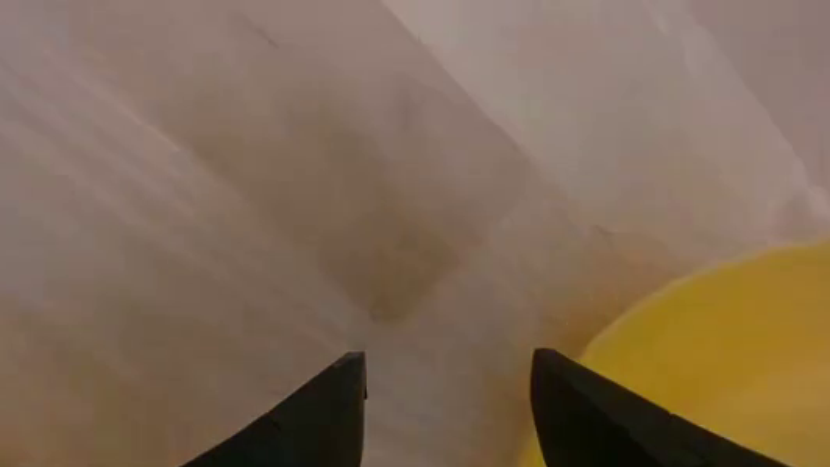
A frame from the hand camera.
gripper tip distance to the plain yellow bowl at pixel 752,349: 9 cm.
